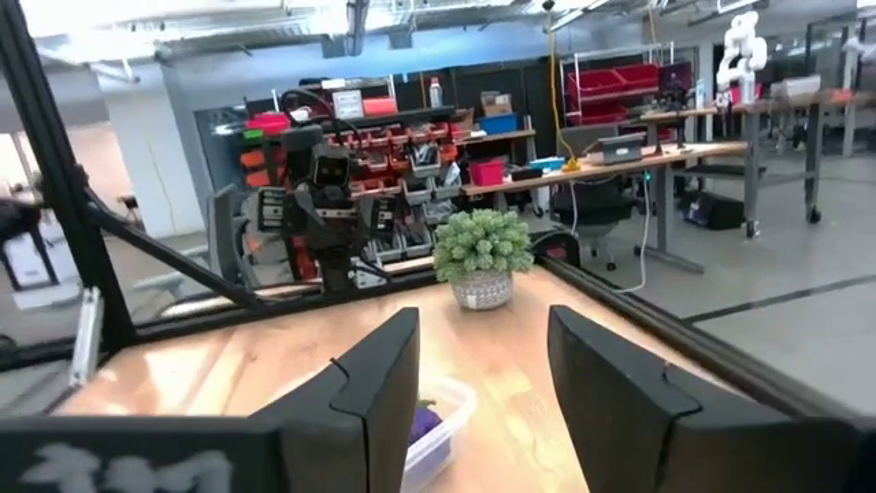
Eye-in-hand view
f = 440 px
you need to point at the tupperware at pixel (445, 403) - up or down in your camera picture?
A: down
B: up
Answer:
A
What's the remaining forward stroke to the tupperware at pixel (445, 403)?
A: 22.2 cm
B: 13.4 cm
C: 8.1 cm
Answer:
A
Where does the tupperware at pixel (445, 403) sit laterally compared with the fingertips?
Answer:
left by 0.6 cm
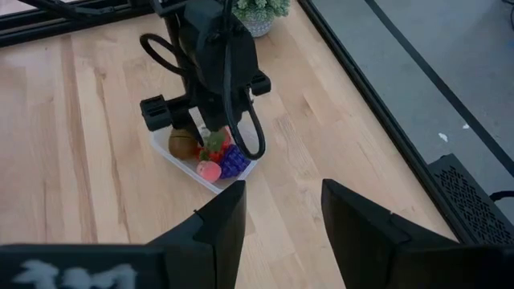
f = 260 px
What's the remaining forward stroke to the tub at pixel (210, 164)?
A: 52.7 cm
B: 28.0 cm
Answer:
B
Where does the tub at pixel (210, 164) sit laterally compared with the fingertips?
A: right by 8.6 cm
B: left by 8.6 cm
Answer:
B
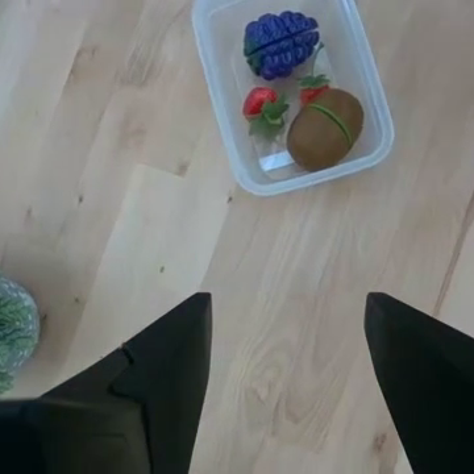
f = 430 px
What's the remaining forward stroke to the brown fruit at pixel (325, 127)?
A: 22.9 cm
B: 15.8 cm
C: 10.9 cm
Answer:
A
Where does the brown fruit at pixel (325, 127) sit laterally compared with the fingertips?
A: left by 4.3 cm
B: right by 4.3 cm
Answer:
B
